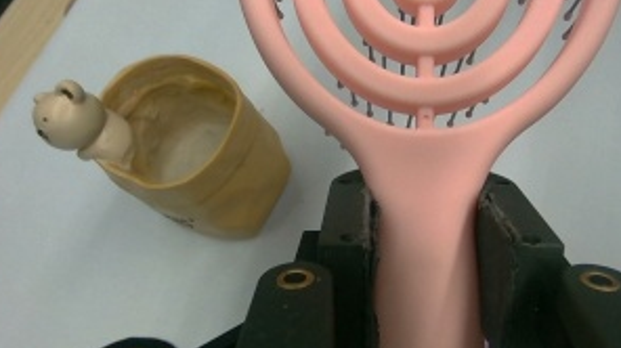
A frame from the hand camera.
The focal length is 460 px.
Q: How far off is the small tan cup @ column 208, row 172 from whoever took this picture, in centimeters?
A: 19.2
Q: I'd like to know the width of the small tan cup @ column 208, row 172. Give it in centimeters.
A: 6.8
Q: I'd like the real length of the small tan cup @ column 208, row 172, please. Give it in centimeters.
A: 9.6
